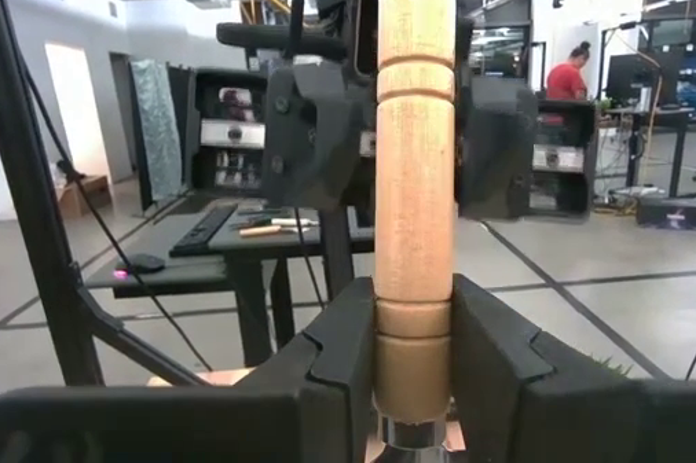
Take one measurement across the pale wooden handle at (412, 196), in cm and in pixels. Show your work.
Real size ≈ 1.6 cm
Opposite edges: (375, 196), (451, 196)
Apparent size = 451 − 375 = 76 px
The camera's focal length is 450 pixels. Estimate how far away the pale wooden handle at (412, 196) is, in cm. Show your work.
Distance from the camera = focal length × real size ÷ apparent size = 450 × 1.6 ÷ 76 = 9.5 cm
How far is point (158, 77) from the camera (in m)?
5.155
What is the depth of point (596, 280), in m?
3.064
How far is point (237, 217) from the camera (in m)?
1.269
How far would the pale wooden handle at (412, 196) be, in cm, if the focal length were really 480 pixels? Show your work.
Distance from the camera = focal length × real size ÷ apparent size = 480 × 1.6 ÷ 76 = 10.1 cm
